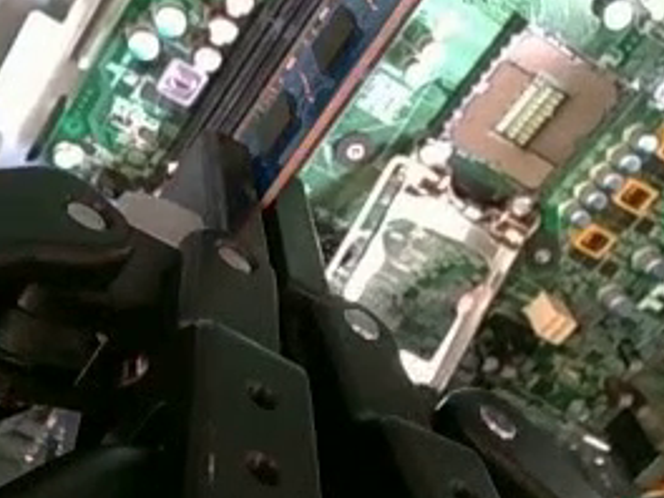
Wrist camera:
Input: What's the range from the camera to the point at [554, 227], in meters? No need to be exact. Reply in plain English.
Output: The point at [554, 227] appears at a camera distance of 0.33 meters.
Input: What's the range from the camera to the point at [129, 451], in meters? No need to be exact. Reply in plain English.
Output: The point at [129, 451] appears at a camera distance of 0.09 meters.
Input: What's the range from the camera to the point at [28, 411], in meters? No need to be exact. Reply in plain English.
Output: The point at [28, 411] appears at a camera distance of 0.11 meters.
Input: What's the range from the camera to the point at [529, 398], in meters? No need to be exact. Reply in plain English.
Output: The point at [529, 398] appears at a camera distance of 0.37 meters.
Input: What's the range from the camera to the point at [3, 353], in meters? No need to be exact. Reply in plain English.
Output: The point at [3, 353] appears at a camera distance of 0.10 meters.
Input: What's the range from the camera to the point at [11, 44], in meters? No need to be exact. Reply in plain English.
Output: The point at [11, 44] appears at a camera distance of 0.28 meters.
